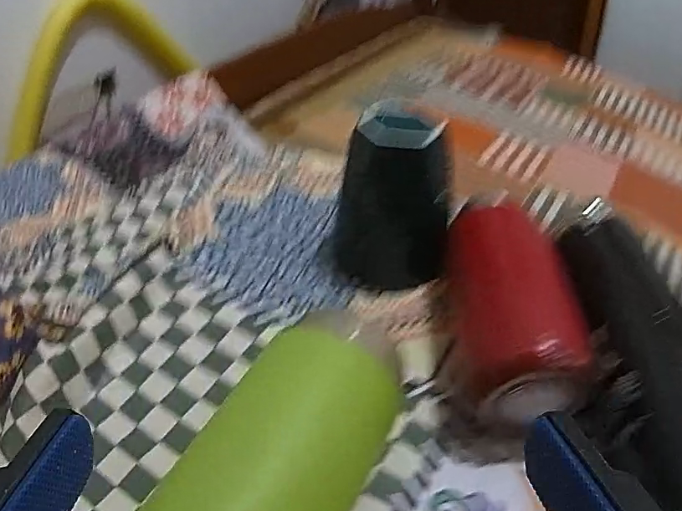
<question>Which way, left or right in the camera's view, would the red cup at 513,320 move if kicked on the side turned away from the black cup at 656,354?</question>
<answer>Right.</answer>
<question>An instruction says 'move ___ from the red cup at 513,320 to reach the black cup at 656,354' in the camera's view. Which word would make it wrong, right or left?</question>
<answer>Left.</answer>
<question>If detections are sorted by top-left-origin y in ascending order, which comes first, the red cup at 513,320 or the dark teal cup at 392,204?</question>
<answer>The dark teal cup.</answer>
